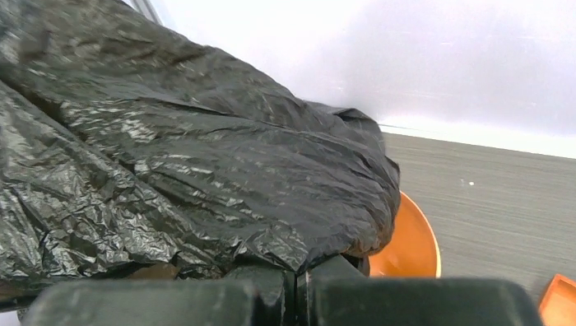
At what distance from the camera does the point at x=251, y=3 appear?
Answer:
76.9 centimeters
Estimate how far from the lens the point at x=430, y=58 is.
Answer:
68.5 centimeters
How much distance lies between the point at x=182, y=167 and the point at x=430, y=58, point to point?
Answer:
67.8 centimeters
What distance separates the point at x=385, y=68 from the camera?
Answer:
74.5 centimeters
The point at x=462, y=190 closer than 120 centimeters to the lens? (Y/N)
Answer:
Y
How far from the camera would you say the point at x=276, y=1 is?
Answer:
73.8 centimeters
